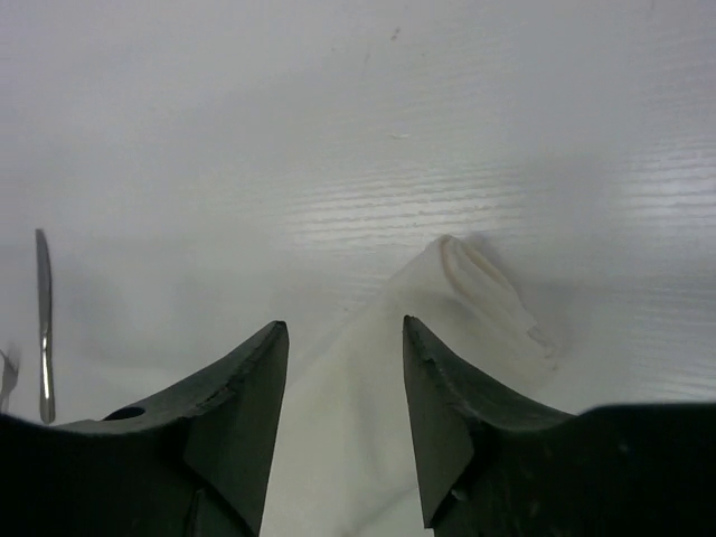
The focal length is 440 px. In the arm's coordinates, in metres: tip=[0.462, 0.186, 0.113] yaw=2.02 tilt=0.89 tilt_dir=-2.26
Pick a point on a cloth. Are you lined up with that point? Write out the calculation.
Cloth: at (481, 302)
Going straight down, the gripper lands at: (428, 295)
Offset right in the image: about 0.026 m
Offset up in the image: about -0.003 m
Image right, in the arm's axes = (cos(yaw), sin(yaw)) = (cos(2.02), sin(2.02)) = (-0.434, 0.901)
Image up, in the arm's axes = (-sin(yaw), cos(yaw)) = (-0.901, -0.434)
Move = offset right * image right + offset up * image up = 0.026 * (-0.434, 0.901) + (-0.003) * (-0.901, -0.434) = (-0.009, 0.025) m
Goal = tip + move = (0.462, 0.186) + (-0.009, 0.025) = (0.453, 0.211) m
Length of the move = sqrt((-0.009)^2 + 0.025^2) = 0.027 m
Lined up (within 0.02 m)? 0.027 >= 0.02, so no
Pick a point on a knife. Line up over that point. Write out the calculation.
Knife: at (43, 324)
Going straight down, the gripper lands at: (428, 295)
Offset right in the image: about -0.358 m
Offset up in the image: about -0.045 m
Image right, in the arm's axes = (cos(yaw), sin(yaw)) = (cos(2.02), sin(2.02)) = (-0.434, 0.901)
Image up, in the arm's axes = (-sin(yaw), cos(yaw)) = (-0.901, -0.434)
Move = offset right * image right + offset up * image up = -0.358 * (-0.434, 0.901) + (-0.045) * (-0.901, -0.434) = (0.196, -0.303) m
Goal = tip + move = (0.462, 0.186) + (0.196, -0.303) = (0.658, -0.117) m
Length of the move = sqrt(0.196^2 + (-0.303)^2) = 0.361 m
Lined up already (within 0.02 m)? 0.361 >= 0.02, so no
